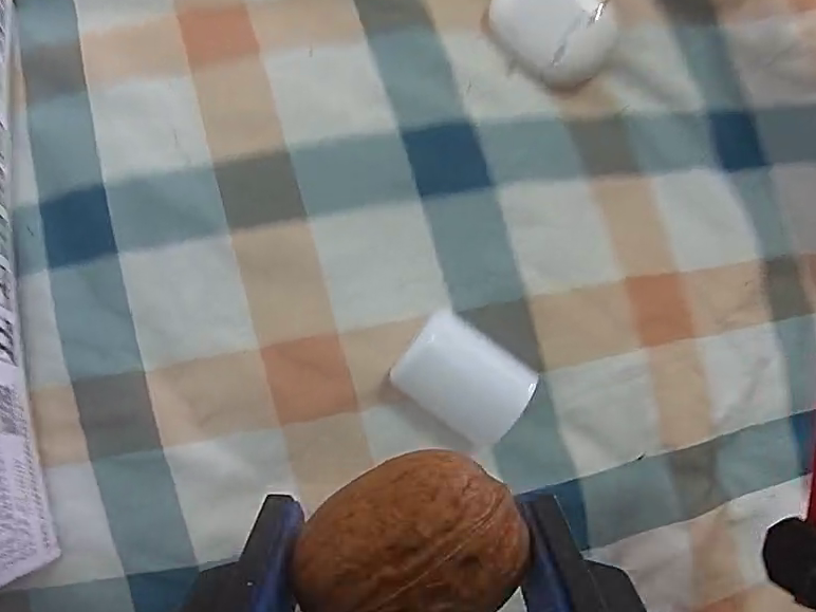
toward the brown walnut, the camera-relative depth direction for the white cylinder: closer
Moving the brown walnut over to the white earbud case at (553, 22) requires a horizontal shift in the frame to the right.
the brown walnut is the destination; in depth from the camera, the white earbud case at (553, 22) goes closer
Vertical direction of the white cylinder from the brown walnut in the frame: up
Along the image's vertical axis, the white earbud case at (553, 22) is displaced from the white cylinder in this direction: up.
